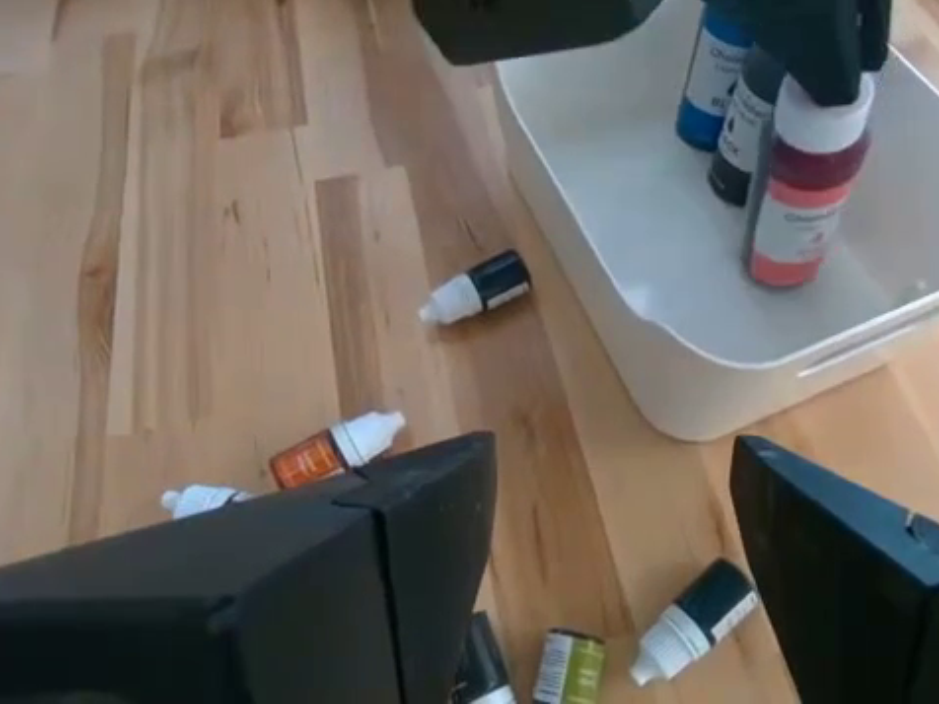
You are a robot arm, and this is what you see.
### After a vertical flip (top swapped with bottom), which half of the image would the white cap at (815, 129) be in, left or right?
right

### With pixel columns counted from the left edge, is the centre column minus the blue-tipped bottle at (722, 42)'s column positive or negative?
negative

